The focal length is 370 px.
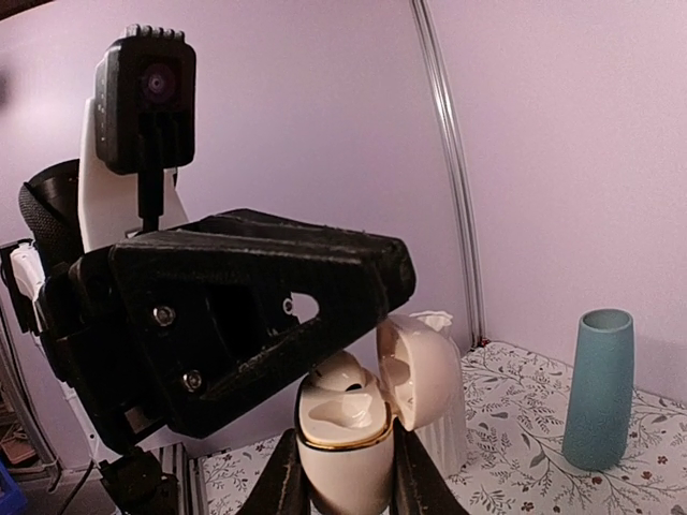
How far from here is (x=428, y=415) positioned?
0.232 feet

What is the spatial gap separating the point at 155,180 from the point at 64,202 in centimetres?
8.0

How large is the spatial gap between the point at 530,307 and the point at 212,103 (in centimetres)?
75.7

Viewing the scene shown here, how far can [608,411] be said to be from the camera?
339 millimetres

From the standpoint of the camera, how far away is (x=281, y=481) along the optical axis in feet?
0.218

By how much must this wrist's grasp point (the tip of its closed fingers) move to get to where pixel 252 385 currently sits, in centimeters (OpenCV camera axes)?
(-2.5, -1.9, -0.5)

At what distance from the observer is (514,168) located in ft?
2.199

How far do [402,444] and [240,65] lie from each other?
2.304 ft

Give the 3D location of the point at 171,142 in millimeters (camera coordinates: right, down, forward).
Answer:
(-62, -40, 116)

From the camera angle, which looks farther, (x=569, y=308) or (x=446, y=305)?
(x=446, y=305)

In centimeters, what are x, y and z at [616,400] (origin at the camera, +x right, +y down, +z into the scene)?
(32.9, 17.5, 33.4)

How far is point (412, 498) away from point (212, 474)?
24.39 inches

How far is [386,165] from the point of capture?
29.54 inches

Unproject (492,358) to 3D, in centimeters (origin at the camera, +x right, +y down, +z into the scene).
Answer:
(32.7, 22.9, 74.7)

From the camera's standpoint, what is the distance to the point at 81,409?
1.147 feet

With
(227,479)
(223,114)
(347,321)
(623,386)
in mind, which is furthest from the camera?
(223,114)

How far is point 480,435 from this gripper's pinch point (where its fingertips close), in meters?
0.534

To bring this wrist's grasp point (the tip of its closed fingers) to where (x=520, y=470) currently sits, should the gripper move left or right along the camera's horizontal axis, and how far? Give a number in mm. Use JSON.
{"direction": "right", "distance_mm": 246}

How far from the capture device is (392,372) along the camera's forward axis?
8.4 cm

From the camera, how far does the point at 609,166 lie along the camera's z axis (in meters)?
0.477

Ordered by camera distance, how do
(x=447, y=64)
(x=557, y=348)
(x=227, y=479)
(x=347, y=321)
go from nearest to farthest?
(x=347, y=321) < (x=227, y=479) < (x=557, y=348) < (x=447, y=64)

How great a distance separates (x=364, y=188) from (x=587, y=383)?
21.25 inches

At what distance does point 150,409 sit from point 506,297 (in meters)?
0.797

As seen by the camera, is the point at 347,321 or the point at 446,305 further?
the point at 446,305

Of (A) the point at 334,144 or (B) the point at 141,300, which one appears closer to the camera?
(B) the point at 141,300

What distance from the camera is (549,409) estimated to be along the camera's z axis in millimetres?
522

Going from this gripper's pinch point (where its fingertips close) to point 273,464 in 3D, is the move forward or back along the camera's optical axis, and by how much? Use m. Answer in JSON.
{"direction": "back", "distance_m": 0.021}
